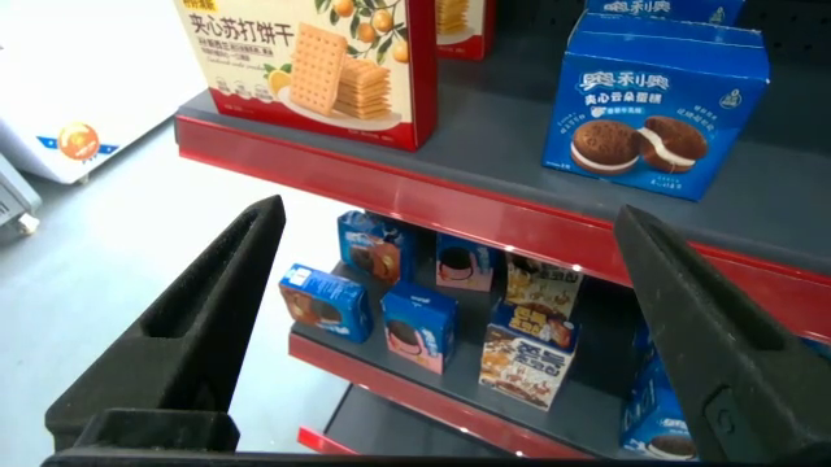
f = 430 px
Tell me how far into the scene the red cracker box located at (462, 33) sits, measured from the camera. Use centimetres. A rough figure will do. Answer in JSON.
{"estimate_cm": 44}

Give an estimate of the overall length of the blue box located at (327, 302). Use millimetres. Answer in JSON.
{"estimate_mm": 152}

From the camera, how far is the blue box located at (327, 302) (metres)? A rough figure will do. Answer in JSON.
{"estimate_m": 0.64}

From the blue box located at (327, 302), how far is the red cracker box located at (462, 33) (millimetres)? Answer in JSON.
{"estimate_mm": 413}

